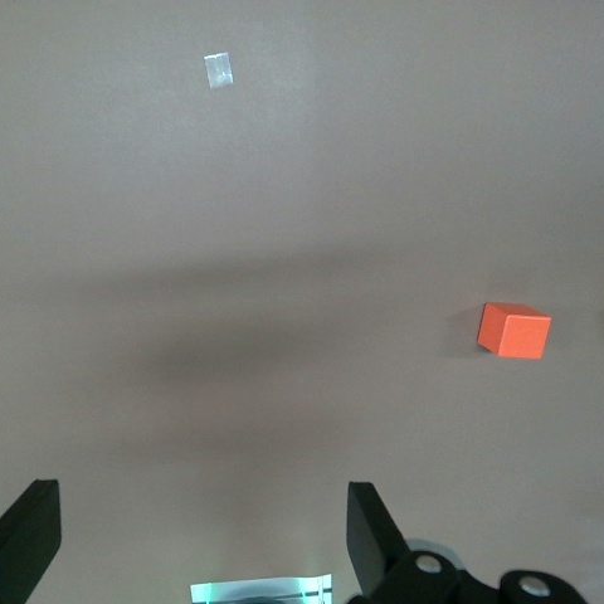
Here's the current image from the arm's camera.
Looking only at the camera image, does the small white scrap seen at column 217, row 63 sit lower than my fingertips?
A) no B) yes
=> A
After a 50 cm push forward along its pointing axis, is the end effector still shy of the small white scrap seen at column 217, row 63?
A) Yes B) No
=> B
